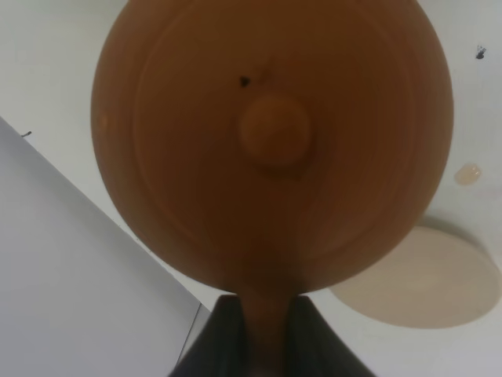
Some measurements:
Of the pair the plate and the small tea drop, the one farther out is the plate.
